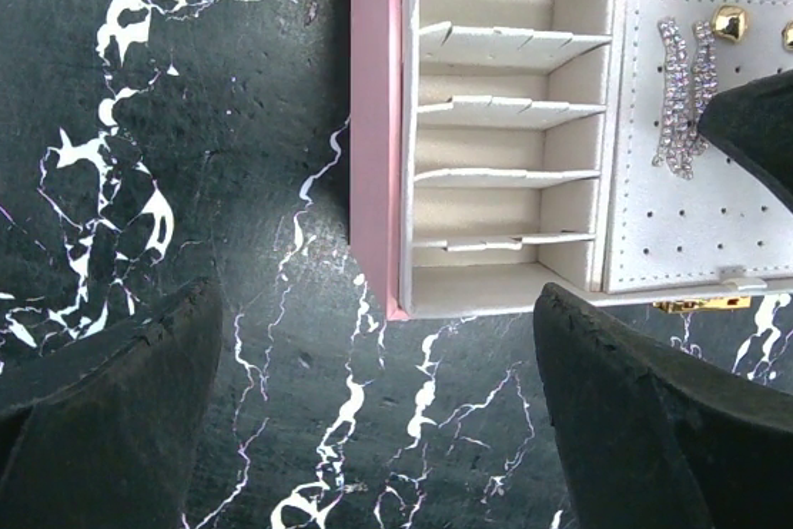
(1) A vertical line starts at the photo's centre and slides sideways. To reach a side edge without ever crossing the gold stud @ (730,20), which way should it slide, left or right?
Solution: Left.
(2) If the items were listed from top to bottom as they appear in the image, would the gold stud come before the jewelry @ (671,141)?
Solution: Yes.
